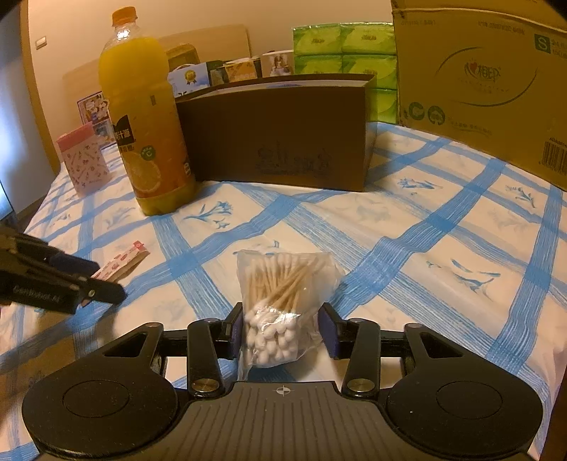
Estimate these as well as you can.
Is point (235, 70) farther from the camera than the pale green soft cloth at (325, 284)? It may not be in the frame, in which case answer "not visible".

not visible

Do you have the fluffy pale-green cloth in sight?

Nope

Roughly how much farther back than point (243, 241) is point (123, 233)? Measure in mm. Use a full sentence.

With point (243, 241) set to zero depth, point (123, 233) sits at 42 mm.

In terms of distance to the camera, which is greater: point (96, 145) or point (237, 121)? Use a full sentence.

As for point (96, 145) and point (237, 121), the farther away is point (96, 145).

